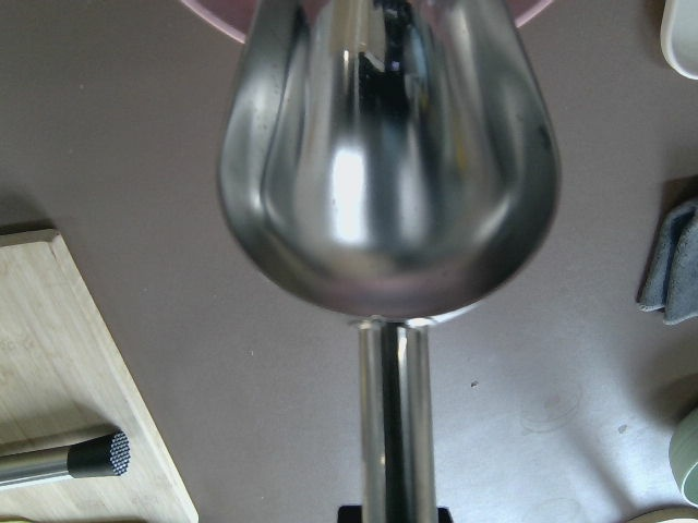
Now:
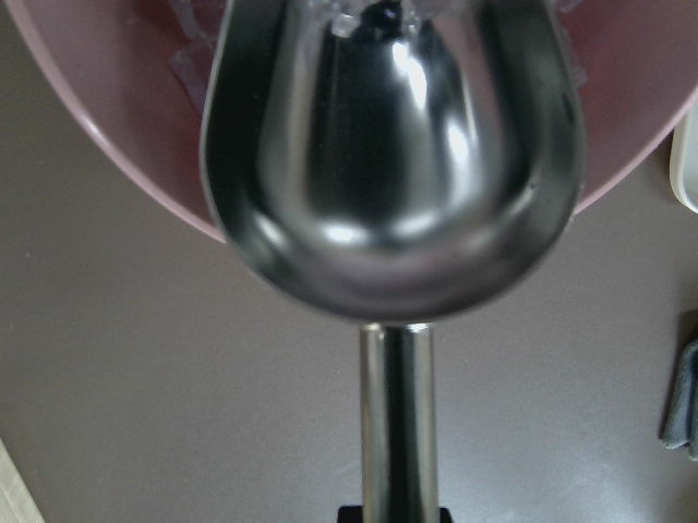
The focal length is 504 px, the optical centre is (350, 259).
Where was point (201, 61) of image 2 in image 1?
out of view
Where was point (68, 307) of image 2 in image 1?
[113, 137]
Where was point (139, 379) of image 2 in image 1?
[173, 206]
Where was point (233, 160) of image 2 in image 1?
moved
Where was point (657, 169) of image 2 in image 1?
[650, 31]
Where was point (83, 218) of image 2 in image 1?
[123, 55]
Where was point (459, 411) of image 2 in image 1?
hidden
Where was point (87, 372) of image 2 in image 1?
[131, 196]
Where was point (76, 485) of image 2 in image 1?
[125, 295]
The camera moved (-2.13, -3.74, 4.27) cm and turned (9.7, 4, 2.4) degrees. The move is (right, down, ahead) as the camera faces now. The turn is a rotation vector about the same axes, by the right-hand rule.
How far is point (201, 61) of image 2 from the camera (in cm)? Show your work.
In image 1: out of view, so can't triangulate
Depth ≈ 17.6 cm
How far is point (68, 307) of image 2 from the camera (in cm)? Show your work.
In image 1: (113, 137)
Lens distortion: small
Corrected for the turn = (113, 137) rotated by (-9.7, -4, -2.4) degrees = (72, 233)
Shift in y = 233 - 307 = -74 px
Pixels from centre = 233 - 259 = -26 px
Depth = (focal length · move down - pixels from centre · move ahead) / shift = (504 · (-3.74) - (-26) · 4.27) / (-74) = (-1884.96 - (-111.02)) / (-74) = -1773.94 / (-74) = 24.0 cm
